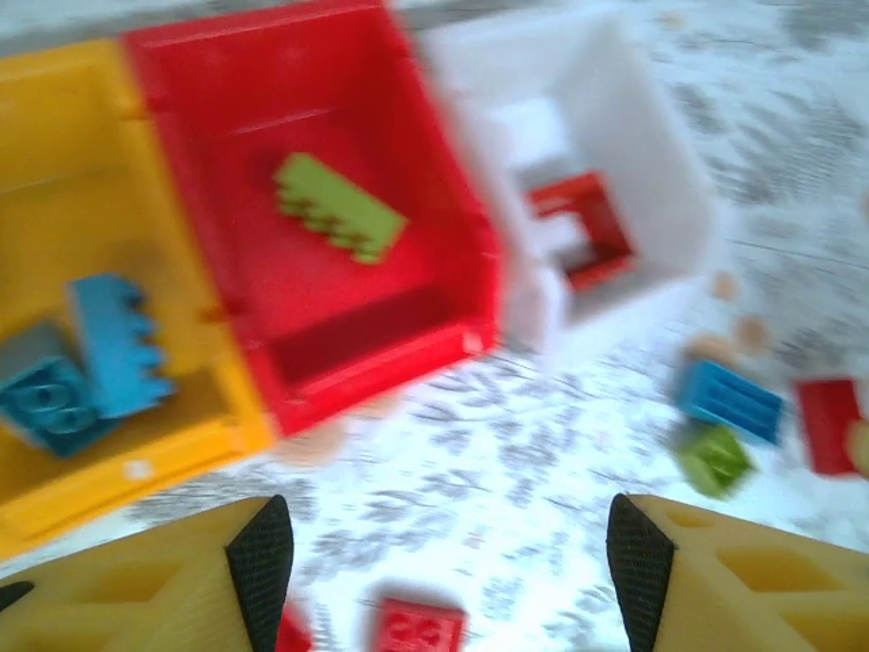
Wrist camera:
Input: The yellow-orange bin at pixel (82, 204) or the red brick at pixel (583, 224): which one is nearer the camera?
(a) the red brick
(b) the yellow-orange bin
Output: (b)
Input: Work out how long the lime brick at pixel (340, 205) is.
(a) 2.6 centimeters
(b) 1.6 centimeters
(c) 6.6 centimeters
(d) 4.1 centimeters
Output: (c)
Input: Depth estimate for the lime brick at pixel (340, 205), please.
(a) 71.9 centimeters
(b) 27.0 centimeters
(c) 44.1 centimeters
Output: (b)
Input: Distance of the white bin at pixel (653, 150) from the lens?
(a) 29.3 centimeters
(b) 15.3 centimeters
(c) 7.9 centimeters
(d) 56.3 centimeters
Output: (a)
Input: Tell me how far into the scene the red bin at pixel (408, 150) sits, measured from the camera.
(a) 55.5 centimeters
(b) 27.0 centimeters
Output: (b)
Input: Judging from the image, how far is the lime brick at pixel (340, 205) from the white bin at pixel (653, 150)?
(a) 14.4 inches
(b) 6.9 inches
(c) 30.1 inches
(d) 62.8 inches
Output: (b)
